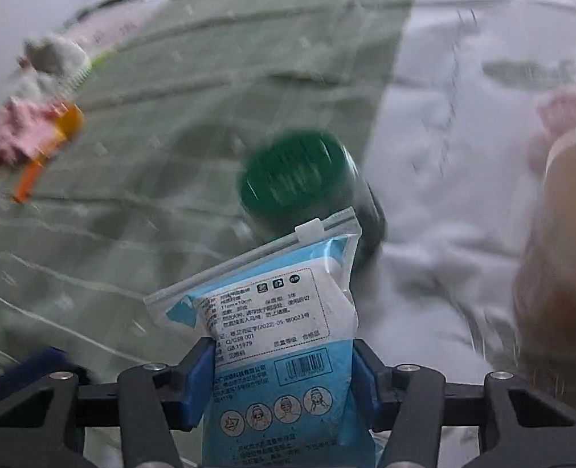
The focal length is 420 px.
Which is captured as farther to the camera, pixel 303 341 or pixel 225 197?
pixel 225 197

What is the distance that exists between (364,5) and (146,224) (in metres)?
0.396

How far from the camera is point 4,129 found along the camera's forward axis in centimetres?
56.8

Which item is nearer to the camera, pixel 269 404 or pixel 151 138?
pixel 269 404

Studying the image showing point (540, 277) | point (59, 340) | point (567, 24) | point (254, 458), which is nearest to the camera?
point (254, 458)

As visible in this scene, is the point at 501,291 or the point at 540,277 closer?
the point at 540,277

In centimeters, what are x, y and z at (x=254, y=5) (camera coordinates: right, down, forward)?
(-5.1, -35.9, 60.0)

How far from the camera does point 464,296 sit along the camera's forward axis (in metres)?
0.242

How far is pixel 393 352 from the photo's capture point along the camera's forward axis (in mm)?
240

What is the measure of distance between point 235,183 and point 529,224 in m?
0.235

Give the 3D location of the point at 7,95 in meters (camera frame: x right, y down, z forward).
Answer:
(-0.508, -0.256, 0.621)

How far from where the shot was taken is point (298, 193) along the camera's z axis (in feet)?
0.750

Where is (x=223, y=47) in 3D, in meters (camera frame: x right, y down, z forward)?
(-0.087, -0.253, 0.533)

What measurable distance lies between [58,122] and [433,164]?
0.505 m

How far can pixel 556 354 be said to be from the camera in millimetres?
201

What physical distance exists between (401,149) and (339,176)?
0.414ft

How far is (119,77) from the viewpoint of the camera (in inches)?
23.44

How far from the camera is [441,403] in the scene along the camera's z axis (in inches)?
3.04

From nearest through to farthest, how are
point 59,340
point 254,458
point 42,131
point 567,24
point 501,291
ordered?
point 254,458 → point 501,291 → point 59,340 → point 567,24 → point 42,131

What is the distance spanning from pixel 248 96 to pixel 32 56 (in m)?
0.623

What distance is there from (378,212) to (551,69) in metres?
0.254

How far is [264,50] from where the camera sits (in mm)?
492

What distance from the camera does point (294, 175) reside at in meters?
0.237
